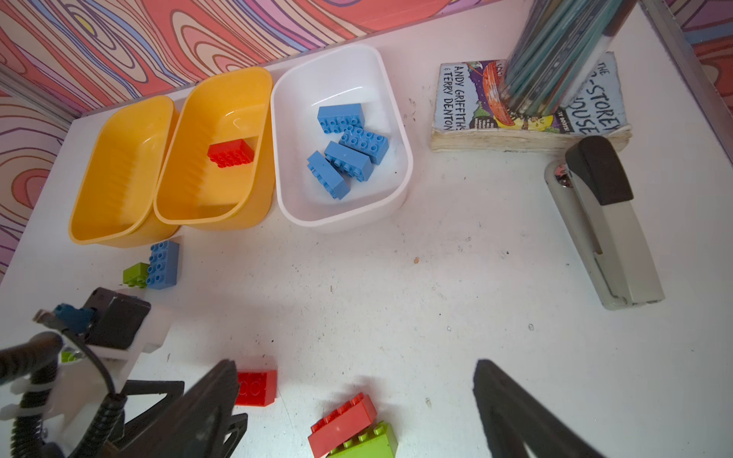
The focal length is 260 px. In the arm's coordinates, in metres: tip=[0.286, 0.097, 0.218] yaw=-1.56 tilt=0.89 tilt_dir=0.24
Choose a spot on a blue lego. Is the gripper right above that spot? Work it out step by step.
Blue lego: pixel (164, 252)
Going straight down, the gripper lands at: (400, 352)
Gap right in the picture: about -0.342 m
Gap up in the picture: about 0.130 m
Picture right, in the arm's axes = (cos(yaw), sin(yaw)) = (cos(-1.56), sin(-1.56)) = (0.011, -1.000)
Picture up, in the arm's axes = (-sin(yaw), cos(yaw)) = (1.000, 0.011)
Move = gap right * picture right + gap up * picture up = -0.342 * (0.011, -1.000) + 0.130 * (1.000, 0.011) = (0.126, 0.343) m
Target = tip + move = (0.286, 0.097) + (0.126, 0.343) = (0.412, 0.440) m
Distance to move = sqrt(0.126^2 + 0.343^2) = 0.365 m
Lined up (within 0.02 m)? 0.365 >= 0.02, so no
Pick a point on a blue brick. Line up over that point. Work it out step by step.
Blue brick: pixel (322, 169)
Going straight down, the gripper lands at: (400, 352)
Gap right in the picture: about -0.085 m
Gap up in the picture: about 0.211 m
Picture right, in the arm's axes = (cos(yaw), sin(yaw)) = (cos(-1.56), sin(-1.56)) = (0.011, -1.000)
Picture up, in the arm's axes = (-sin(yaw), cos(yaw)) = (1.000, 0.011)
Move = gap right * picture right + gap up * picture up = -0.085 * (0.011, -1.000) + 0.211 * (1.000, 0.011) = (0.210, 0.087) m
Target = tip + move = (0.286, 0.097) + (0.210, 0.087) = (0.496, 0.184) m
Distance to move = sqrt(0.210^2 + 0.087^2) = 0.227 m
Already lined up (within 0.02 m)? 0.227 >= 0.02, so no
